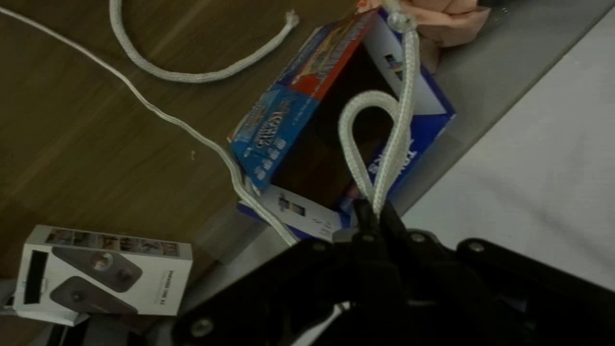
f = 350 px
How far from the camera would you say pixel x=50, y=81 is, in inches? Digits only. 19.0
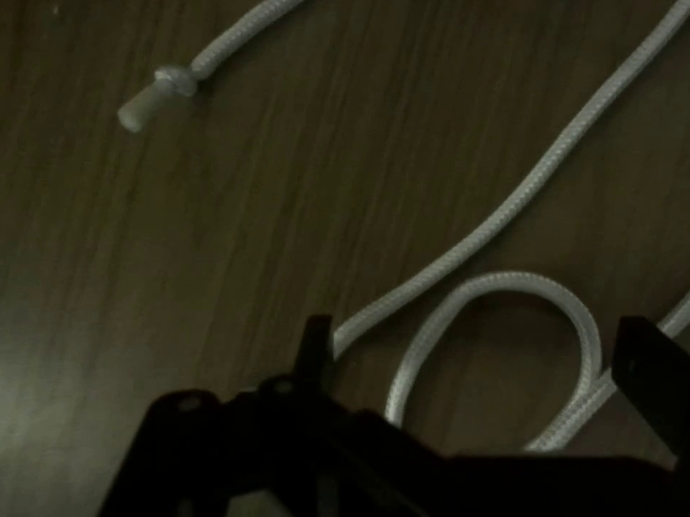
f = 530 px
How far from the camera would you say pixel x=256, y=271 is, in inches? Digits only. 7.2
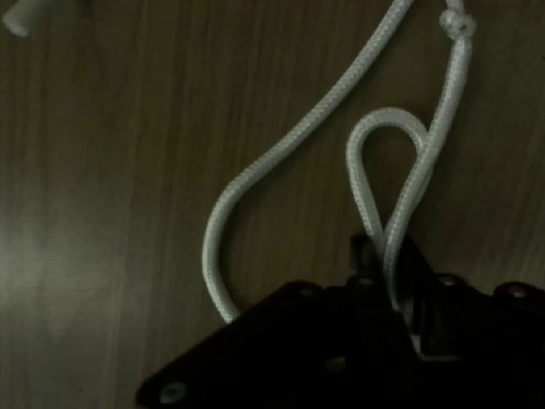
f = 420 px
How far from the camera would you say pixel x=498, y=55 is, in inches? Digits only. 6.0
